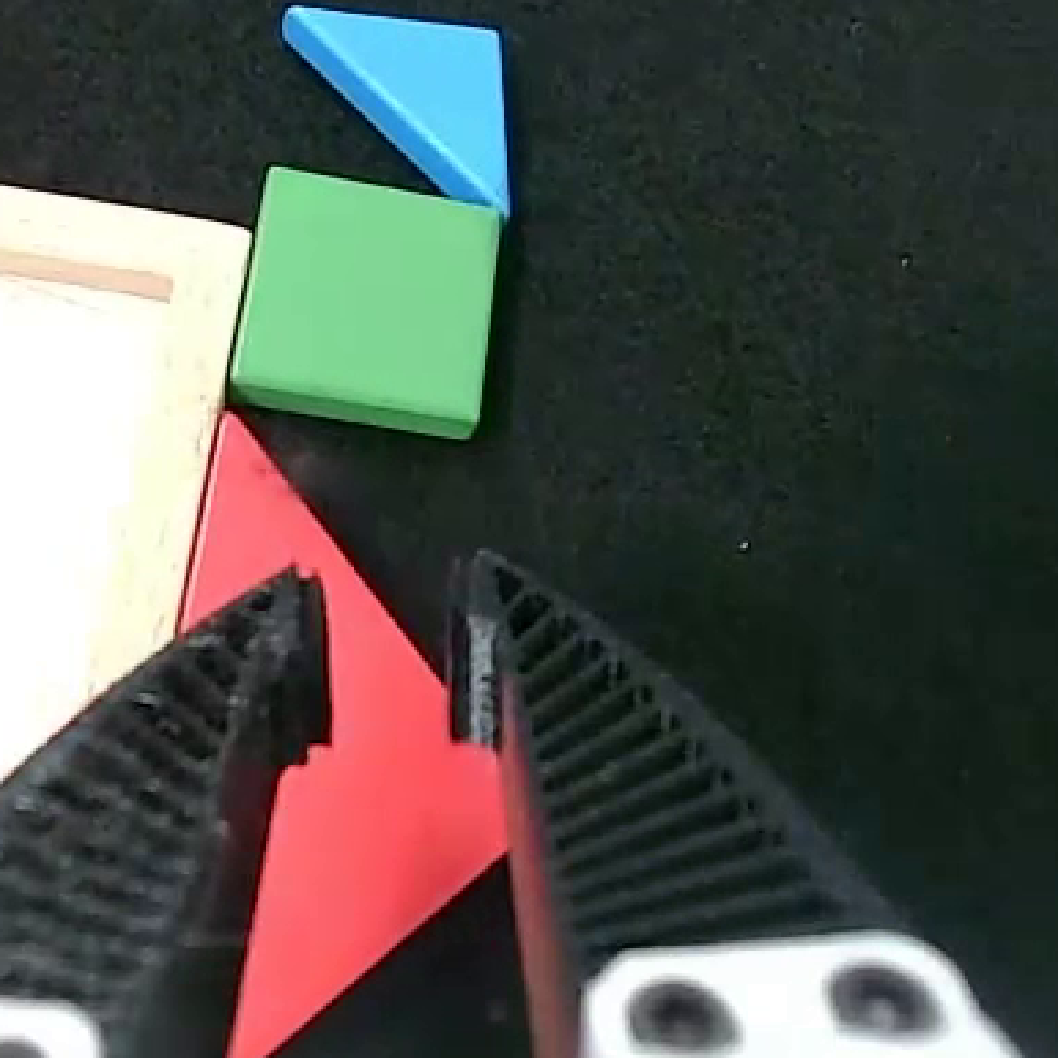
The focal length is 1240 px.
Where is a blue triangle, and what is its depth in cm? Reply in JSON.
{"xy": [417, 89], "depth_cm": 19.2}
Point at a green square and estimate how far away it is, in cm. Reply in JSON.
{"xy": [368, 302], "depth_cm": 17.7}
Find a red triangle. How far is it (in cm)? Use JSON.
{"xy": [346, 812], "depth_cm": 15.7}
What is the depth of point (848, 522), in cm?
18.5
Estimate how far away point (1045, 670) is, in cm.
18.1
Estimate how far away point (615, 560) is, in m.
0.178
